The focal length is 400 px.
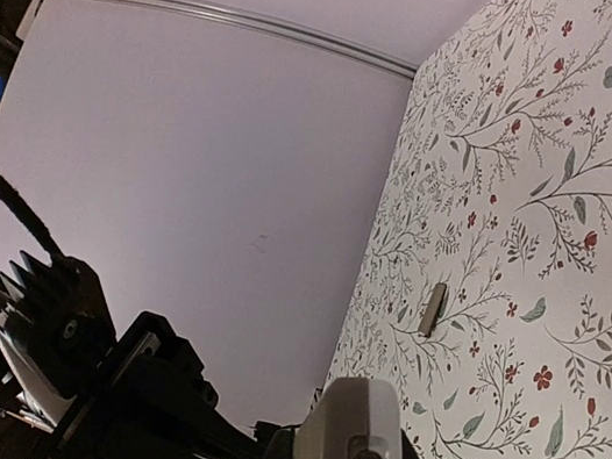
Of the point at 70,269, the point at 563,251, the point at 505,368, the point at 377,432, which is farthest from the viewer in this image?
the point at 505,368

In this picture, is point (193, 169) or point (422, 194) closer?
point (422, 194)

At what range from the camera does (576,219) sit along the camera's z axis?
0.222 meters

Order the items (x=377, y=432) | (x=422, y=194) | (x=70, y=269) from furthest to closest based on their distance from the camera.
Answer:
(x=422, y=194)
(x=70, y=269)
(x=377, y=432)

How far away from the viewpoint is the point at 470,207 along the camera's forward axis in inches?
15.12

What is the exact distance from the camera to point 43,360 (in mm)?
102

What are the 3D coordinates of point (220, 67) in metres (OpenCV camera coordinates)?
(-0.186, -0.345, 0.791)

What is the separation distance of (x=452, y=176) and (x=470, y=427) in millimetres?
294

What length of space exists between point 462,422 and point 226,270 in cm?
60.0

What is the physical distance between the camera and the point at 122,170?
77.5cm

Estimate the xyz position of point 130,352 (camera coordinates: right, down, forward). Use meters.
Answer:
(-0.087, 0.060, 0.178)

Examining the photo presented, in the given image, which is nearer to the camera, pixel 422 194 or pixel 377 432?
pixel 377 432

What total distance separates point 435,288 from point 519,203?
14.6 cm

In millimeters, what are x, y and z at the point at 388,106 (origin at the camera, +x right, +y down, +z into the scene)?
(175, -269, 823)

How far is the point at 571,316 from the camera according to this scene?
202mm

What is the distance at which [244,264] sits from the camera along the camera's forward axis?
804mm

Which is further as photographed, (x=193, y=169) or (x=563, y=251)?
(x=193, y=169)

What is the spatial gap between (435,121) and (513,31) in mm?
209

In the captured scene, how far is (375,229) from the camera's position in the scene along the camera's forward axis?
0.743m

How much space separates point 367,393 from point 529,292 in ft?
0.777

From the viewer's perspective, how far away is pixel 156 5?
76.8 cm

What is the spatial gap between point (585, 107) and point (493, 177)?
0.425 ft

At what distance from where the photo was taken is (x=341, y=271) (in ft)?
2.686
